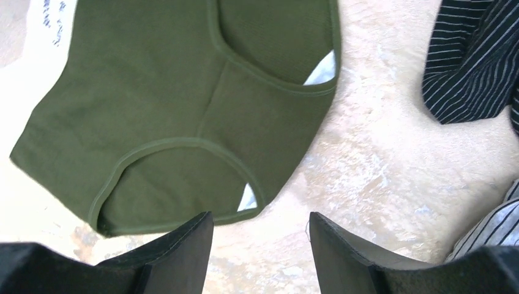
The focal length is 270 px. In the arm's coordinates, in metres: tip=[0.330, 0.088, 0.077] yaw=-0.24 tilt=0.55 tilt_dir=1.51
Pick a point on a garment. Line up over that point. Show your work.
Garment: at (177, 116)
Going straight down, the gripper lands at: (269, 177)
Gap right in the image ≈ -0.075 m
Gap up in the image ≈ 0.049 m
Image right, in the arm's axes = (cos(yaw), sin(yaw)) = (cos(-0.24), sin(-0.24)) = (0.971, -0.238)
Image up, in the arm's axes = (-sin(yaw), cos(yaw)) = (0.238, 0.971)
Move = gap right × image right + gap up × image up = -0.075 × (0.971, -0.238) + 0.049 × (0.238, 0.971) = (-0.061, 0.065) m
Target = tip + move = (0.330, 0.088) + (-0.061, 0.065) = (0.269, 0.153) m
Length of the move = √((-0.061)² + 0.065²) = 0.089 m
Lined up to begin with (within 0.02 m)? 0.089 ≥ 0.02, so no
